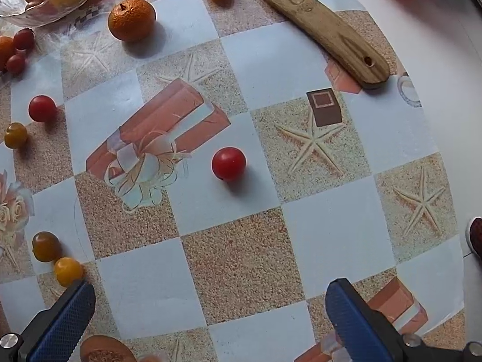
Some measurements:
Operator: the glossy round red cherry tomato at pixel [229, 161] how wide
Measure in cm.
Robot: 1.9
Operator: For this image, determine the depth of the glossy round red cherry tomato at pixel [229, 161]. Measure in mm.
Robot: 155
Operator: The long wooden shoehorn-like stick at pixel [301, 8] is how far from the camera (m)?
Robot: 0.154
